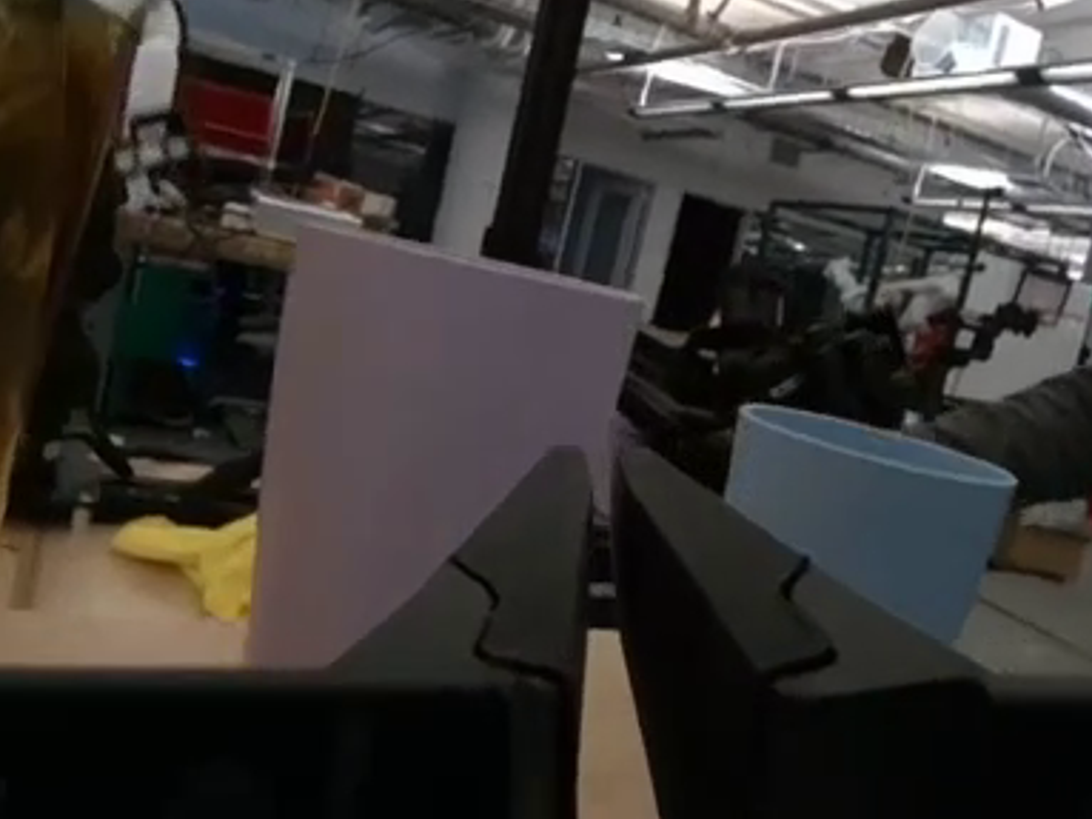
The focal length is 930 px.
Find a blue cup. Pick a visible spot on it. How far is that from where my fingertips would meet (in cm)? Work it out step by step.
Where the fingertips would meet: pixel (616, 501), depth ≈ 11.0 cm
Blue cup: pixel (876, 500), depth ≈ 24.5 cm
Ahead = object depth - fingertip depth = 24.5 - 11.0 = 13.5 cm
Right of the fingertips ≈ 8.2 cm
Down from the fingertips ≈ 2.4 cm
Distance = √(ahead² + right² + down²) = √(13.5² + 8.2² + 2.4²) = 16.0 cm
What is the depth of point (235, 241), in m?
2.50
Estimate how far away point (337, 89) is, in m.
5.01
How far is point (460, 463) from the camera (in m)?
0.17
